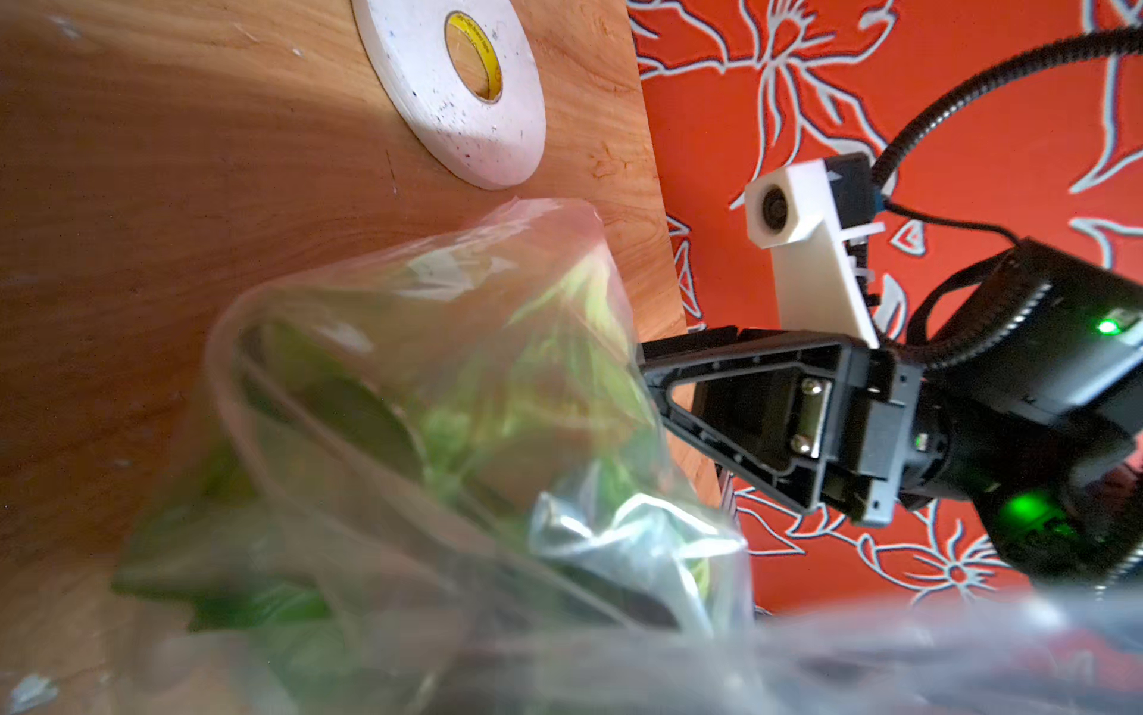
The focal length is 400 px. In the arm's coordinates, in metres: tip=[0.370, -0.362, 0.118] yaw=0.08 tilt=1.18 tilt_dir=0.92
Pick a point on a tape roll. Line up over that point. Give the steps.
Tape roll: pixel (482, 137)
Going straight down, the gripper lands at: (350, 539)
Error right in the picture ≈ 0.031 m
Error up in the picture ≈ 0.178 m
Picture right, in the arm's axes = (cos(yaw), sin(yaw)) = (cos(0.08), sin(0.08)) = (0.997, 0.080)
Picture up, in the arm's axes = (-sin(yaw), cos(yaw)) = (-0.080, 0.997)
Move = error right × picture right + error up × picture up = 0.031 × (0.997, 0.080) + 0.178 × (-0.080, 0.997) = (0.017, 0.180) m
New position = tip + move = (0.370, -0.362) + (0.017, 0.180) = (0.387, -0.182) m
Distance to move = √(0.017² + 0.180²) = 0.181 m
Lined up already (within 0.02 m)? 0.181 ≥ 0.02, so no
